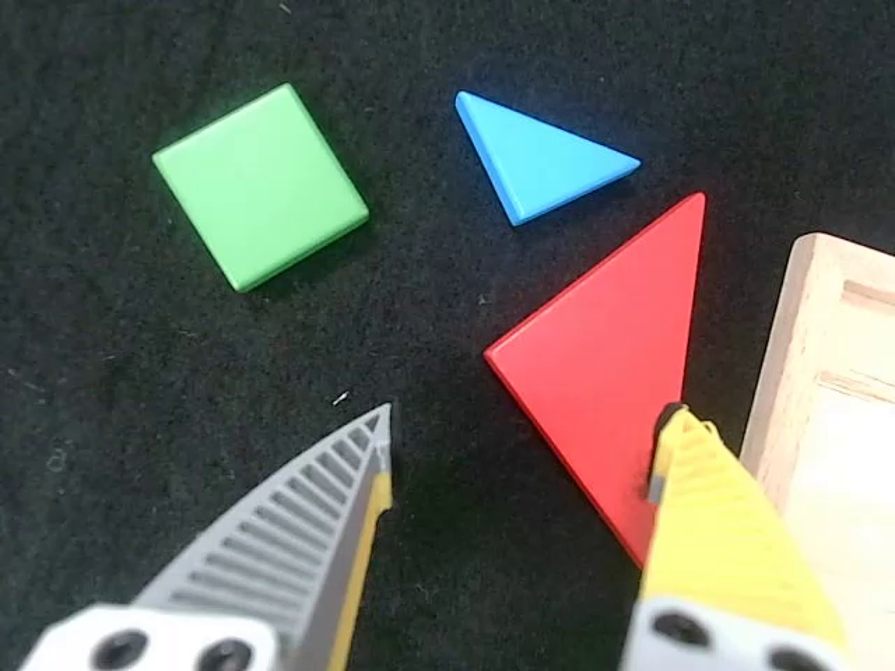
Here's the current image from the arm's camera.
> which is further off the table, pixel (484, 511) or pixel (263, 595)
pixel (263, 595)
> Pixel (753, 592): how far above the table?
0.075 metres
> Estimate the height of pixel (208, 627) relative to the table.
0.077 metres
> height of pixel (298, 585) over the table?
0.067 metres
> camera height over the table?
0.154 metres
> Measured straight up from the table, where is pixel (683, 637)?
0.082 metres
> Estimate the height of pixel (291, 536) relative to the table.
0.058 metres
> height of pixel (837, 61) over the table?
0.000 metres
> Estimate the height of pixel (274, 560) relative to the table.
0.063 metres
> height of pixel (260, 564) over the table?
0.063 metres
